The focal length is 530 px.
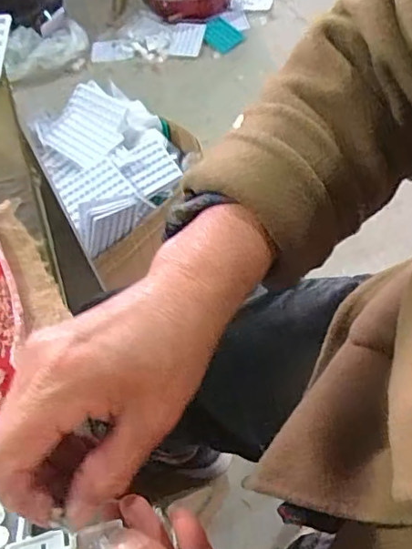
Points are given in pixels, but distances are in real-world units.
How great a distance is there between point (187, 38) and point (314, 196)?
153.6 centimetres

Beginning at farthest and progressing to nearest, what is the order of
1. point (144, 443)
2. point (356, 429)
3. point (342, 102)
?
point (356, 429) → point (342, 102) → point (144, 443)

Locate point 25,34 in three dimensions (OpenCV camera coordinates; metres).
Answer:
(-0.482, -0.633, 1.563)

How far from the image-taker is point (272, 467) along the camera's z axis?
1.125 ft

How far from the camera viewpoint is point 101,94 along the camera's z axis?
1.029 metres

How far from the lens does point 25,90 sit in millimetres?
1683

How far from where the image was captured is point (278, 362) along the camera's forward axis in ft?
1.385

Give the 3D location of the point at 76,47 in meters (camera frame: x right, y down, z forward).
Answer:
(-0.364, -0.631, 1.638)

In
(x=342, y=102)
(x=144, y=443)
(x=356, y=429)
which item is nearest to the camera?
(x=144, y=443)

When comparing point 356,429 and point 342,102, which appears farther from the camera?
point 356,429

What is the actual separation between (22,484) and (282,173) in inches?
7.40

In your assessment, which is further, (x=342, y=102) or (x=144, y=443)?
(x=342, y=102)

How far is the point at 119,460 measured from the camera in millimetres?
224

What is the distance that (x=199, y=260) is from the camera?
25.9 centimetres

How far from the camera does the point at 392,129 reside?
305 mm

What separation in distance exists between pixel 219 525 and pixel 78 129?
75.7 centimetres

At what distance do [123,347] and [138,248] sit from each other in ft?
2.445

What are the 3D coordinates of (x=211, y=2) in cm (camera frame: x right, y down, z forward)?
(2.3, -79.7, 170.7)

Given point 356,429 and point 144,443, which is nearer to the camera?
point 144,443

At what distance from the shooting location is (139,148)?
3.241 feet

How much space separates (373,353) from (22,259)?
25.0 centimetres

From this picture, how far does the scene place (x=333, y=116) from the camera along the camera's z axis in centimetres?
29.9

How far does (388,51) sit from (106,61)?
150.2 centimetres
